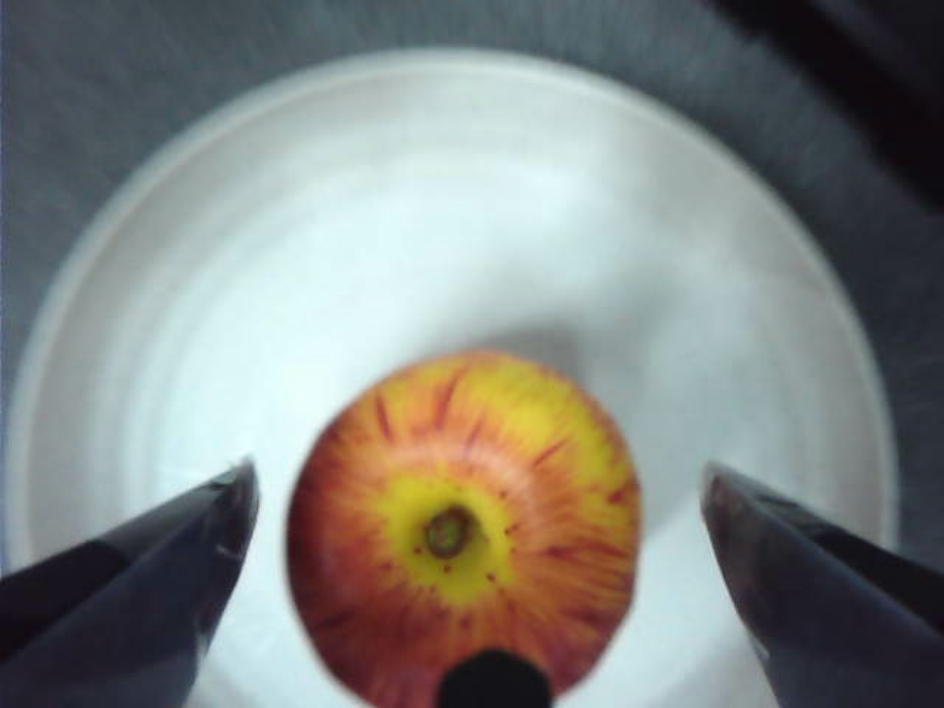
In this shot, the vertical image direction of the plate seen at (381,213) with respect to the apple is up.
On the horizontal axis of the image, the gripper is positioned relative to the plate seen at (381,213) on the right.
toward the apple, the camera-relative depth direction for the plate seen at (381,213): closer
